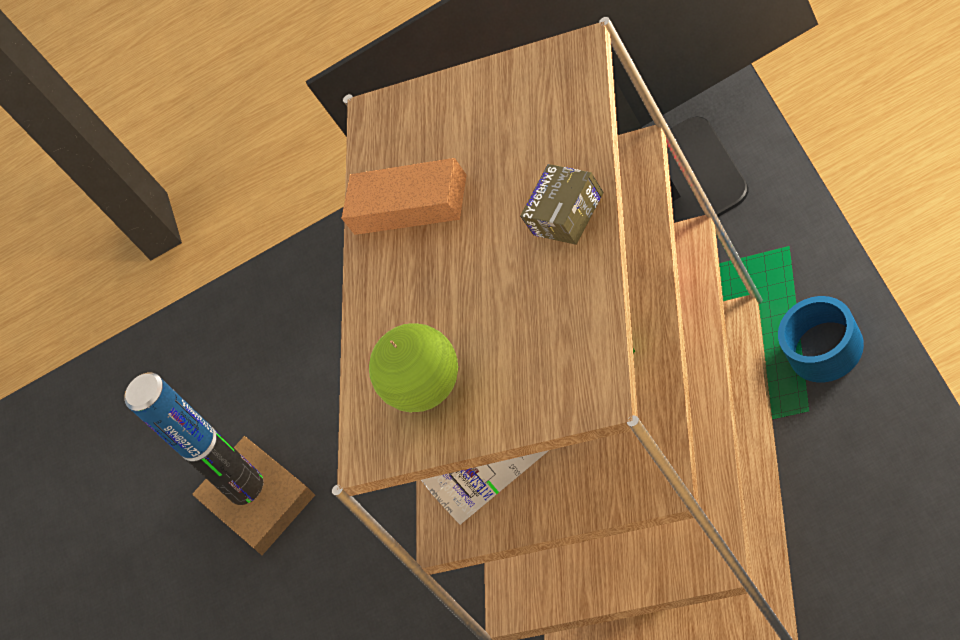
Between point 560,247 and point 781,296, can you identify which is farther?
point 781,296

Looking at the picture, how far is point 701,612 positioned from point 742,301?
418 millimetres

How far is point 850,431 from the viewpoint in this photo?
2.34 m

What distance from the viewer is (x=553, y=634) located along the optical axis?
2335 mm

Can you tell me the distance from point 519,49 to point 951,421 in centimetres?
67.2

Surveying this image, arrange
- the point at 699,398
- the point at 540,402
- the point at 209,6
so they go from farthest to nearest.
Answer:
the point at 209,6, the point at 699,398, the point at 540,402

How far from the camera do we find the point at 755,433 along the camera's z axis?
2.37m

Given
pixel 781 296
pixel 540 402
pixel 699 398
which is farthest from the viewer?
pixel 781 296

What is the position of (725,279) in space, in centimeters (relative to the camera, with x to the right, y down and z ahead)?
(31.1, -5.1, 252.4)

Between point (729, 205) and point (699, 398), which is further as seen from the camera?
point (729, 205)

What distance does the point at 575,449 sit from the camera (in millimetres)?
2019

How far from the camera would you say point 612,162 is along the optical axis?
195.9cm

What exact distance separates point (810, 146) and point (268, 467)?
4.022 feet

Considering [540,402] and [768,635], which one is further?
[768,635]

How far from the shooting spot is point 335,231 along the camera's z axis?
2.84m

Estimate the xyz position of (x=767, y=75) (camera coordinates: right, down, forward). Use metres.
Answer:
(0.505, -0.430, 3.498)

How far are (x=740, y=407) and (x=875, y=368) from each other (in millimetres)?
166

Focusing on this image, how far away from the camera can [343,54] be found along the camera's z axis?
396.8 centimetres

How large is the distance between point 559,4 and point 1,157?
7.195 feet

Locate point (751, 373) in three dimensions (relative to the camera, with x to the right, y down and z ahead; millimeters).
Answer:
(330, 65, 2415)

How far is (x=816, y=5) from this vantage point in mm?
3537

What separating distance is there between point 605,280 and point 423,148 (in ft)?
0.97

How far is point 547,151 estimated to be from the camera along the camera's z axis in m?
2.00
